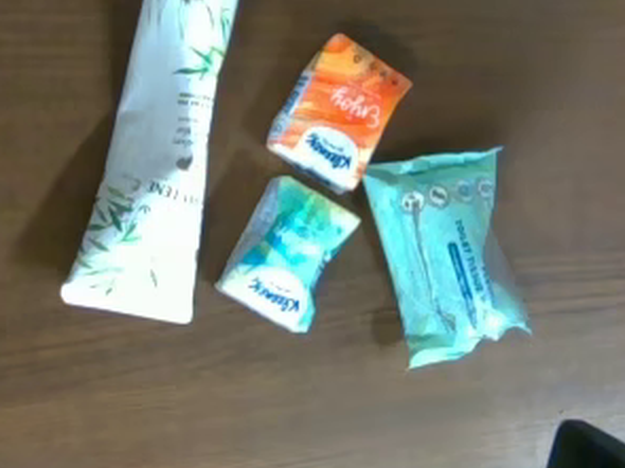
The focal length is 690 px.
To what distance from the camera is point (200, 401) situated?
384mm

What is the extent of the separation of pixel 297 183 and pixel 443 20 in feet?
0.51

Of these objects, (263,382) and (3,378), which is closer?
(3,378)

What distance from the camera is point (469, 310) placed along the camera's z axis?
40.1cm

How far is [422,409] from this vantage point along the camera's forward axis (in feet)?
1.42

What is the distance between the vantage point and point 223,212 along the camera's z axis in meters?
0.39

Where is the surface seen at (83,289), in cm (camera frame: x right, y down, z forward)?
(-11.5, 2.8, 33.4)

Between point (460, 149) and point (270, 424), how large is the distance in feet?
0.68

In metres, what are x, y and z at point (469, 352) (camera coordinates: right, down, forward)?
(0.094, 0.073, 0.444)

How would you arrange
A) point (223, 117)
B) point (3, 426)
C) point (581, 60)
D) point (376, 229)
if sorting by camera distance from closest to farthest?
point (3, 426) < point (223, 117) < point (376, 229) < point (581, 60)

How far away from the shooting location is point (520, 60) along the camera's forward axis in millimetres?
464

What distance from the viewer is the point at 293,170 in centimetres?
40.8

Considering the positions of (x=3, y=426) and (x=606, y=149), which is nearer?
(x=3, y=426)

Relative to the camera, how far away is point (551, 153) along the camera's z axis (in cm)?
47.0

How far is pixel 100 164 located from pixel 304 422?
0.19 m

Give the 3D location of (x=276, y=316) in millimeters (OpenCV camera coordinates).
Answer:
(-20, 44, 368)

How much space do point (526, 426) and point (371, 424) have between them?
10.5 centimetres

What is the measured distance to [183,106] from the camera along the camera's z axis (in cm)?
34.1

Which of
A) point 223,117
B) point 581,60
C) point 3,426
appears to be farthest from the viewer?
point 581,60

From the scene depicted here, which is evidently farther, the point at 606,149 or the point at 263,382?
the point at 606,149

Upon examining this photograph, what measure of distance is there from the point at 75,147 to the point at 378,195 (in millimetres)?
173

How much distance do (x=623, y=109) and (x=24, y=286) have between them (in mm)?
402

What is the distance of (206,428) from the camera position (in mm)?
385
